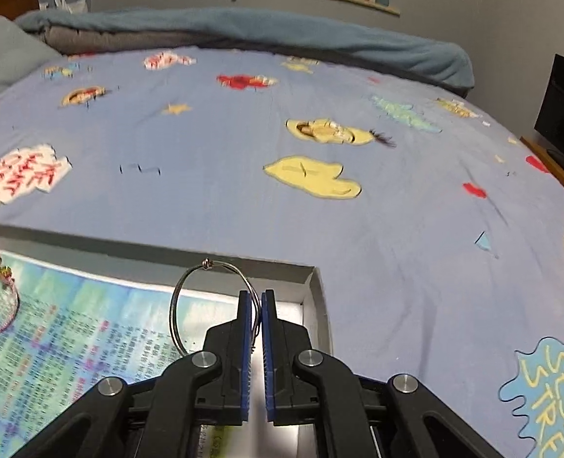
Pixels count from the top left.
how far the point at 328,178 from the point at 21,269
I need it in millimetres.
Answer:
302 millimetres or so.
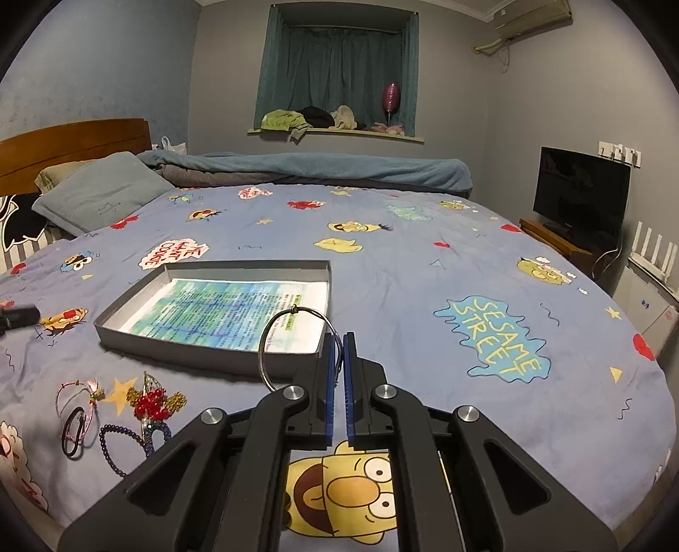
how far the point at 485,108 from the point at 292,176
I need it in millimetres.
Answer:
2146 millimetres or so.
